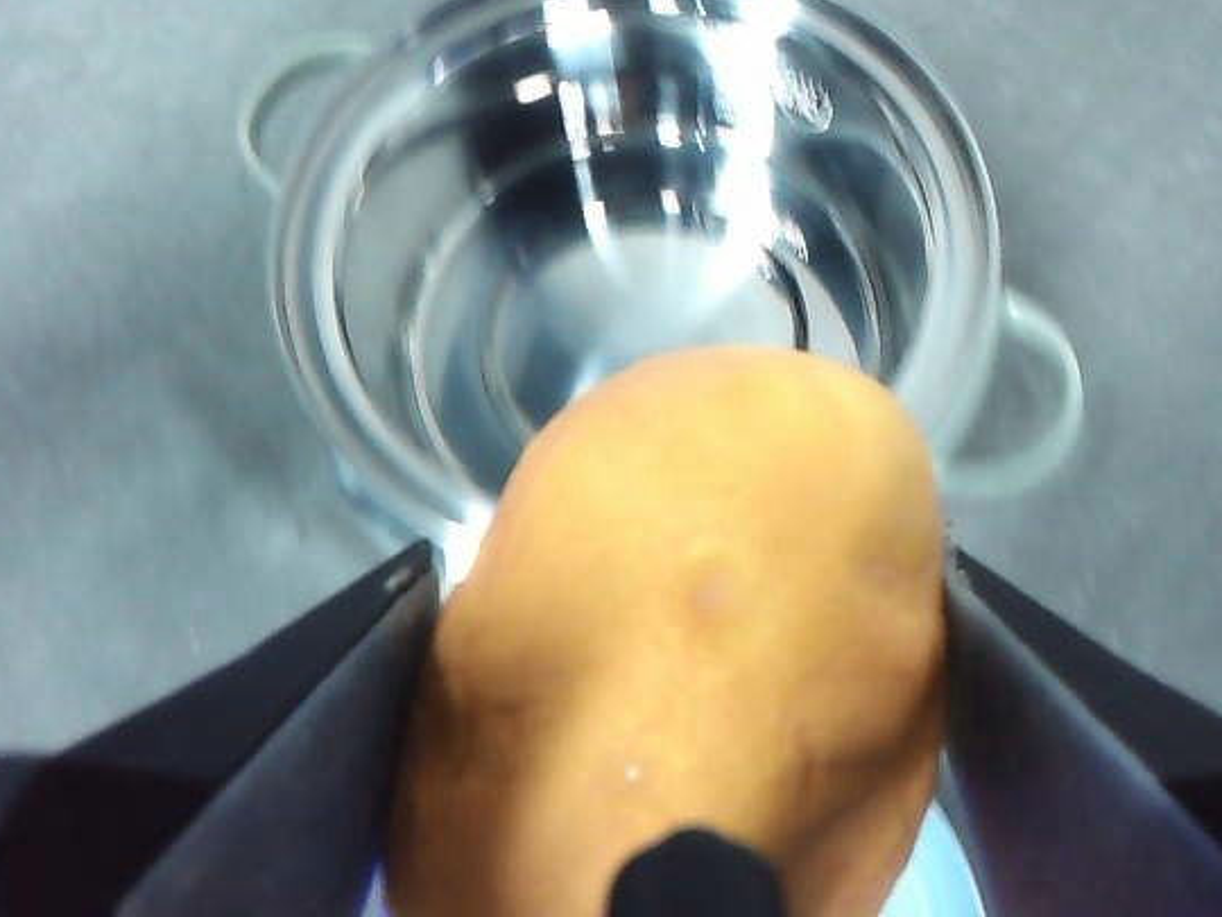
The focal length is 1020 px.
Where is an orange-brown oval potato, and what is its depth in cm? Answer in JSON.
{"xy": [689, 635], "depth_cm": 9.3}
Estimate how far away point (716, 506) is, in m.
0.100
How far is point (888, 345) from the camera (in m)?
0.385
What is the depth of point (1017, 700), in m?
0.101
